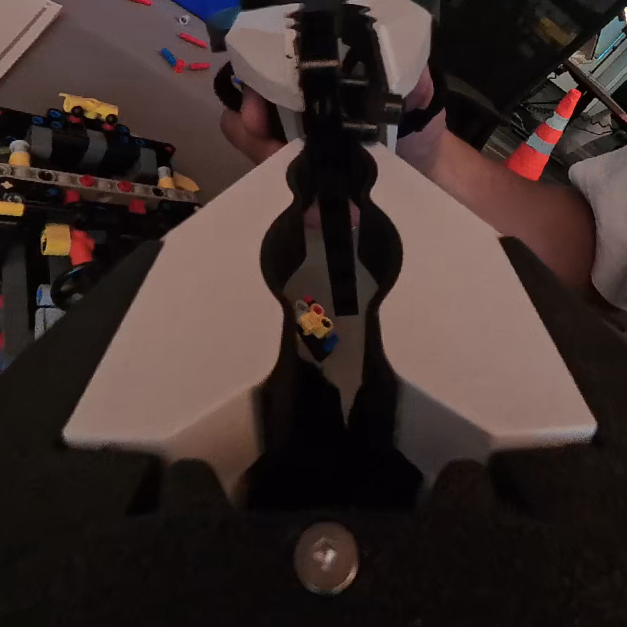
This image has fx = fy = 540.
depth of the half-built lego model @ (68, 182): 223 mm
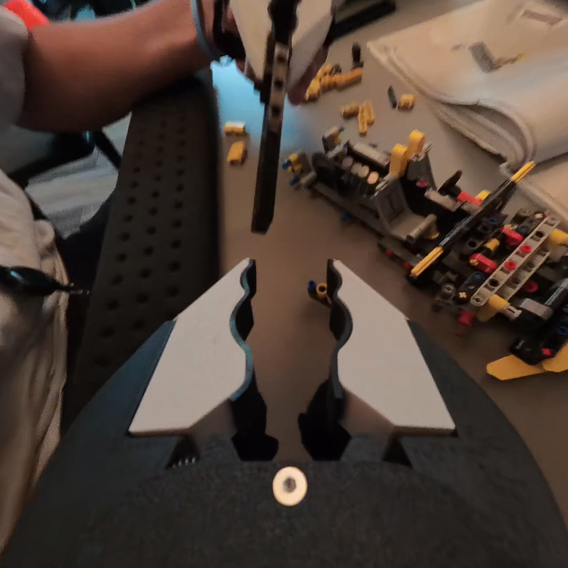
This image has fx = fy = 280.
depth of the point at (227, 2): 214 mm
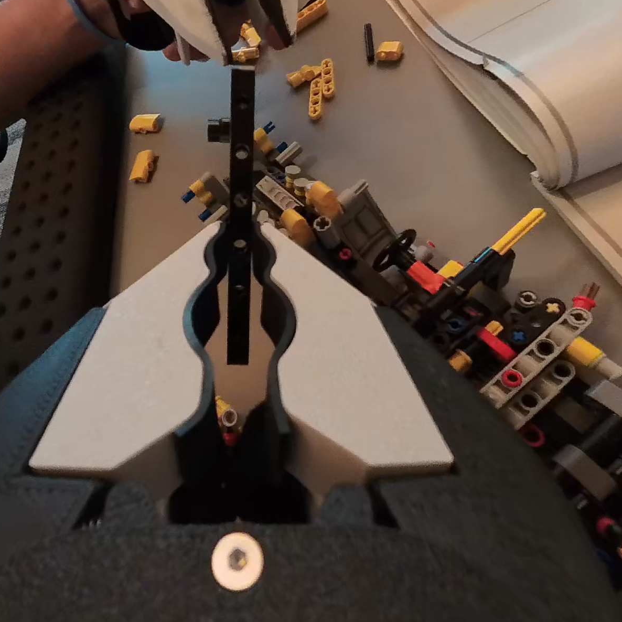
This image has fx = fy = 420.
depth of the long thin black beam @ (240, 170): 134 mm
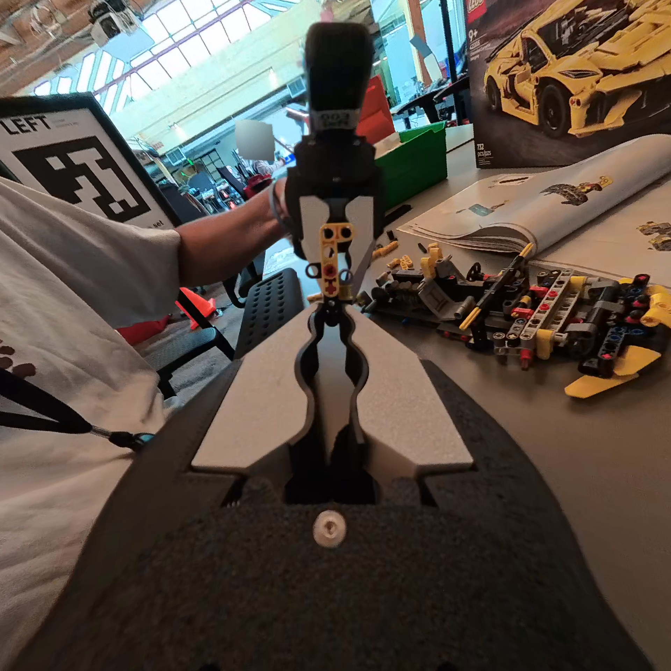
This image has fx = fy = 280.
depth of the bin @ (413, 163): 570 mm
